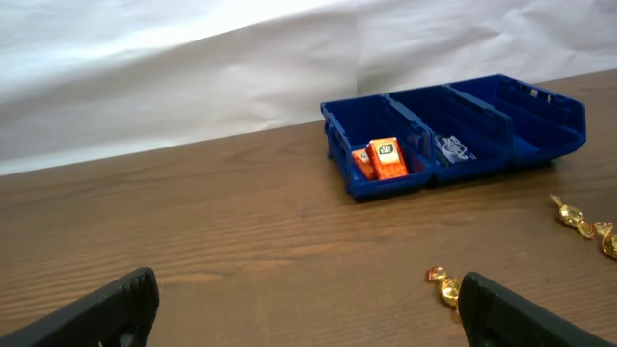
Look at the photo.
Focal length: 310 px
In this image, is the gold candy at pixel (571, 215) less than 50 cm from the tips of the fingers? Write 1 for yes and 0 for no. 1
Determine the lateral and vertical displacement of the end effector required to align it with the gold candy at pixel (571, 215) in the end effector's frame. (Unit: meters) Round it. Right: 0.27 m; down: 0.11 m.
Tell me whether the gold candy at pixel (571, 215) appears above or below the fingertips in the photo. Above.
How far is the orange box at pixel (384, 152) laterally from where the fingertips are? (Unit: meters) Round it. Right: 0.08 m.
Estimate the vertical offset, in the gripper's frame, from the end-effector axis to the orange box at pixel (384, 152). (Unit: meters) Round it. Down: 0.08 m.
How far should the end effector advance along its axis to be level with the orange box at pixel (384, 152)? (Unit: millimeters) 301 mm.
